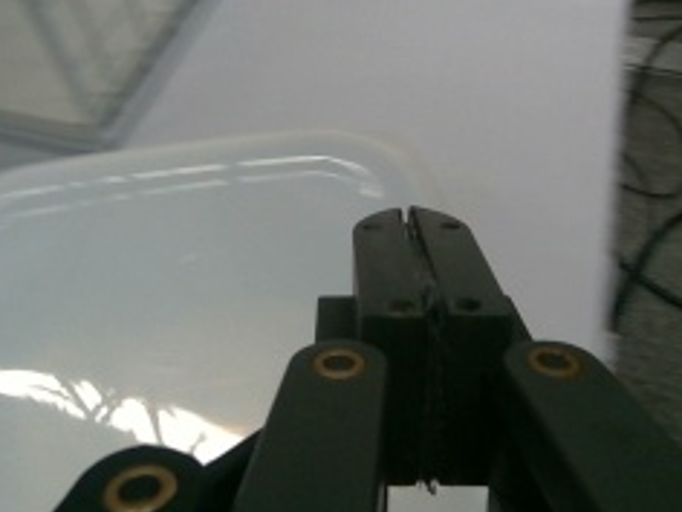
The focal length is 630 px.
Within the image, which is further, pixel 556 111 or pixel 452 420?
pixel 556 111

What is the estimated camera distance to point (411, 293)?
0.09m

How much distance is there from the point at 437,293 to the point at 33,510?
0.15 metres

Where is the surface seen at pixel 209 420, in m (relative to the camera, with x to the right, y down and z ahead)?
(-0.038, 0.048, 0.186)

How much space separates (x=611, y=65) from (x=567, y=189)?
0.07 m

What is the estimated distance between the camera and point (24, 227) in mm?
228

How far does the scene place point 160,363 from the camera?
19.7 cm

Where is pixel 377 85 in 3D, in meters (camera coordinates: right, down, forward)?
(0.015, -0.070, 0.256)

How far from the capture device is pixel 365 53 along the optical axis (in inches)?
10.46

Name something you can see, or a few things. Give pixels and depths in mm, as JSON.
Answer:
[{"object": "translucent container", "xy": [102, 313], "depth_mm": 208}]

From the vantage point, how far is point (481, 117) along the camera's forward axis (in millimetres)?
243

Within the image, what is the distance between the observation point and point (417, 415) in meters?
0.08

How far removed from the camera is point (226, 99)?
256mm

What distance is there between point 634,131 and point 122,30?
3.458 feet

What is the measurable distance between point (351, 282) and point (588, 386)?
14.0cm

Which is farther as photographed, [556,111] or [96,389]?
[556,111]

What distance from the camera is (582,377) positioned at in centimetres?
7.0

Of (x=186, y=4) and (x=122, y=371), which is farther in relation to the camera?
(x=186, y=4)
